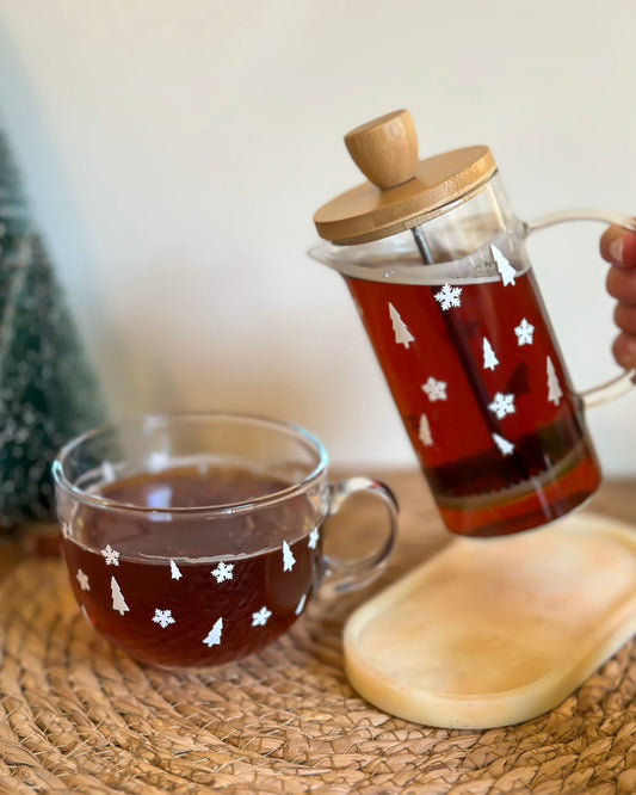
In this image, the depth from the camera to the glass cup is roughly 55.9 cm.
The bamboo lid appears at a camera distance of 55.6 cm.
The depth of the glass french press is 56.0 cm.
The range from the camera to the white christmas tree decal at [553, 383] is 58.3 cm.
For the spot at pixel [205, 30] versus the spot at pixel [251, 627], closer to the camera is the spot at pixel [251, 627].
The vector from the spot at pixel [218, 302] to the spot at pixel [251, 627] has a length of 23.6 cm.
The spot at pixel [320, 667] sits 60.6 cm from the camera.
